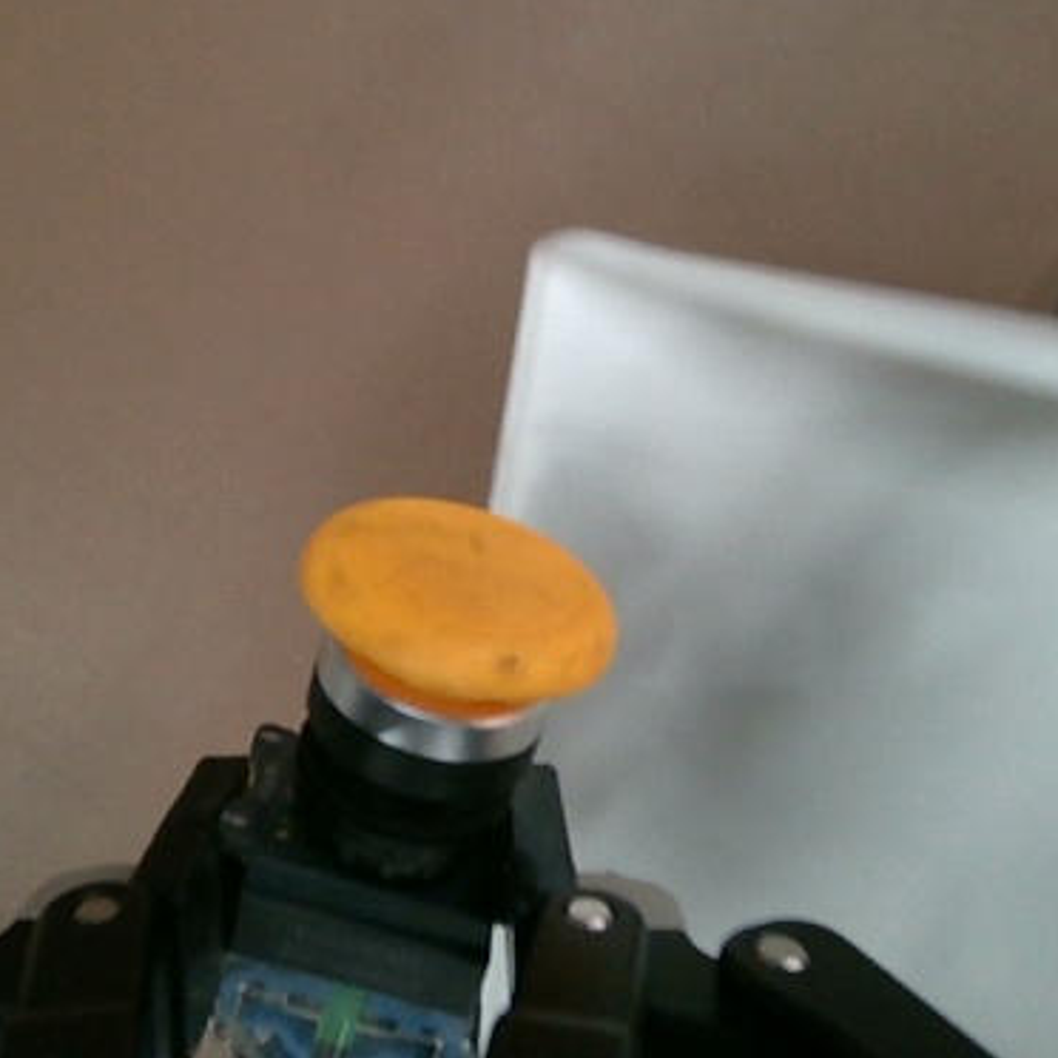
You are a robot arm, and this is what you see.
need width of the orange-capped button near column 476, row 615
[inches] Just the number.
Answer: 1.5
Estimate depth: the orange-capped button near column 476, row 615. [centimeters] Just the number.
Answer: 12.6
